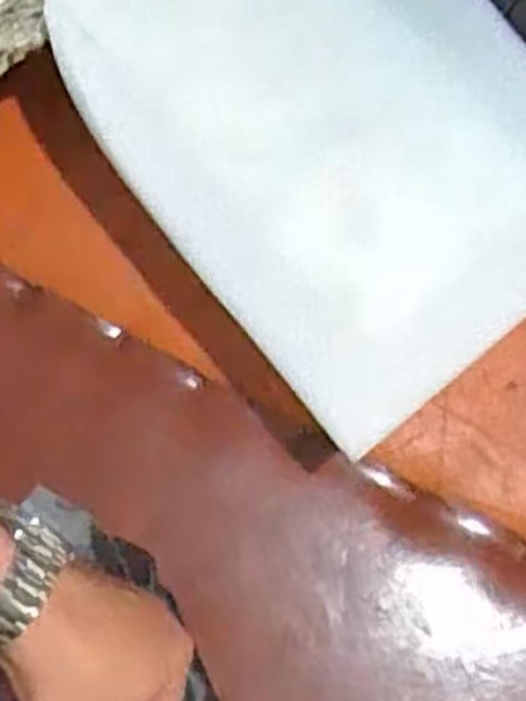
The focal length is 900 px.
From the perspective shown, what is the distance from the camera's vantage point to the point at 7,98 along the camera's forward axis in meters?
0.552

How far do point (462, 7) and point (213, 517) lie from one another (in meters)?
0.341

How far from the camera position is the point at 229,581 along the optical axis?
0.536 meters

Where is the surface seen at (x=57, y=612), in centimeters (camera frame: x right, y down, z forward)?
(-8.5, 10.8, 37.3)

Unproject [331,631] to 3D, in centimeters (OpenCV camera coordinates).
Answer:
(4.0, 16.3, 52.8)

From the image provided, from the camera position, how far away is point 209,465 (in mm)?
554

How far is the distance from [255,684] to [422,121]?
34.0 centimetres

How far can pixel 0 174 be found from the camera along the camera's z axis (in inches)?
22.05

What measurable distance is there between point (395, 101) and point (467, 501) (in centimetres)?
24.2

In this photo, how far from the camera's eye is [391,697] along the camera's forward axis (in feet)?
1.692

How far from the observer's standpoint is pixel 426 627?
0.527 metres

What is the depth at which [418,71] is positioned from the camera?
532 mm

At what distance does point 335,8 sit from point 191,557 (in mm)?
338

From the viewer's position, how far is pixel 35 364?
0.578 meters

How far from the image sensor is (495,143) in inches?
20.83

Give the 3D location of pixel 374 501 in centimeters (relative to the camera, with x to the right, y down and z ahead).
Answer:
(6.7, 9.1, 54.7)
